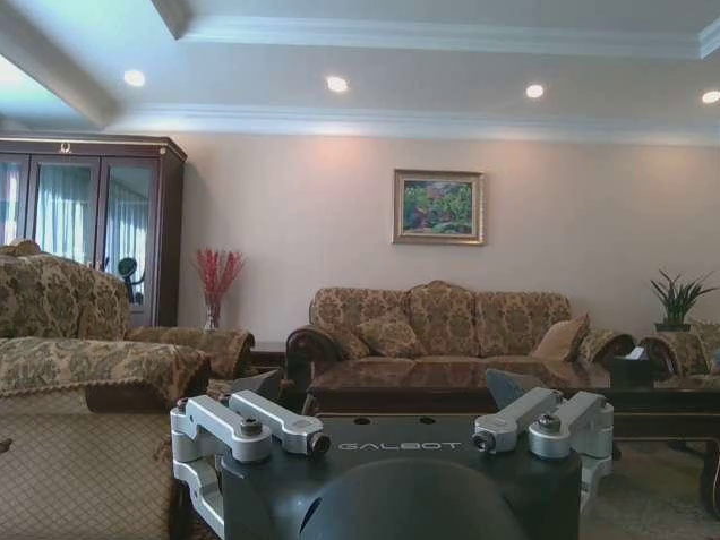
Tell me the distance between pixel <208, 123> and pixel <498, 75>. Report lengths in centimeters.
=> 244 centimeters
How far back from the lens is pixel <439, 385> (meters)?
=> 1.72 meters
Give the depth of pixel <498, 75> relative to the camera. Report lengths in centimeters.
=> 332 centimeters
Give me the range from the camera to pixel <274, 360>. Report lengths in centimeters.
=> 288 centimeters
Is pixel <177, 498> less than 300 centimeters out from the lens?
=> yep
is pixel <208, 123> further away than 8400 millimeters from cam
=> nope
